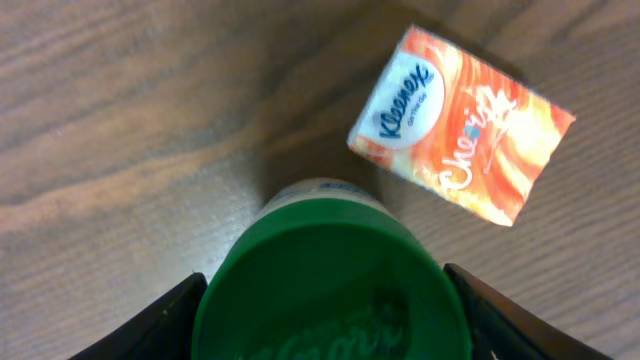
With the camera at the origin and axes x right, y down, z forward, what are the coordinates of the orange Kleenex tissue pack in millimeters?
=> (53, -19, 123)
What is the position of the round green-lidded jar expressed in the camera frame? Axes: x right, y down, z forward. Answer in millimeters.
=> (3, 27, 77)
